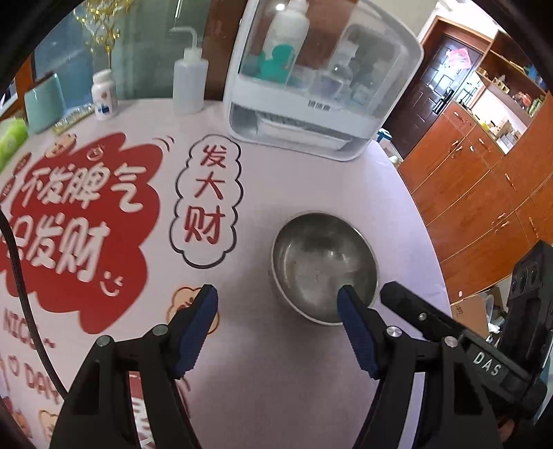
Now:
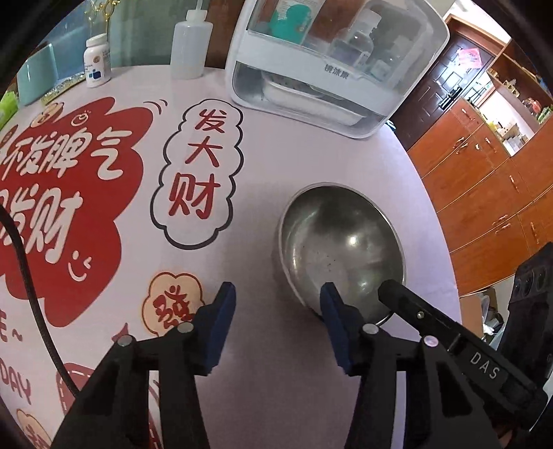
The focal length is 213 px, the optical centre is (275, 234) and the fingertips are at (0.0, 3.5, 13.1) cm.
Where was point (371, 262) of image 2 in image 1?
[350, 271]
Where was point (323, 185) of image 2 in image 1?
[307, 213]
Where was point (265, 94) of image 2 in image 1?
[259, 128]
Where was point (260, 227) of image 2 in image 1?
[259, 248]
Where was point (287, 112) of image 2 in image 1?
[279, 143]
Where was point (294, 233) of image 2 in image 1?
[284, 252]
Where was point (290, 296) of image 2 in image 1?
[284, 304]
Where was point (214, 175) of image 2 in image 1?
[219, 207]
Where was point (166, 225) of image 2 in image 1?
[184, 250]
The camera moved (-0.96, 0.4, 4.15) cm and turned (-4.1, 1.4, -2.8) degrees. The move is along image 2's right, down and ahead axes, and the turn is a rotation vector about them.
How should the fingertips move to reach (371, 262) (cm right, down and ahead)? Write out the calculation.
In image 1: (350, 271)
Lens distortion: too large to triangulate
Estimated depth: about 16.0 cm
Right of the camera: about 7.9 cm
Down from the camera: about 2.3 cm
Offset = (right, down, depth) - fingertips = (7.9, 2.3, 16.0) - (0.0, 3.5, 13.1) = (7.9, -1.2, 2.9) cm
Between the fingers? no
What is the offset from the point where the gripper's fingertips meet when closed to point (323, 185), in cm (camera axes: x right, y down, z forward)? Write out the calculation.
In image 1: (307, 213)
Lens distortion: small
Corrected for the turn = (307, 213) rotated by (4.1, -1.4, 2.8) degrees = (303, 199)
Shift in x = 303 - 323 = -20 px
Pixels from centre = 303 - 275 = 28 px
Depth = (focal length * move right - pixels from centre * move ahead) / shift = (213 * (-0.96) - 28 * 4.15) / (-20) = (-204.48 - 116.2) / (-20) = -320.68 / (-20) = 16.0 cm
Right of the camera: about 3.8 cm
Down from the camera: about -3.8 cm
Offset = (right, down, depth) - fingertips = (3.8, -3.8, 16.0) - (0.0, 3.5, 13.1) = (3.8, -7.3, 2.9) cm
Between the fingers? no
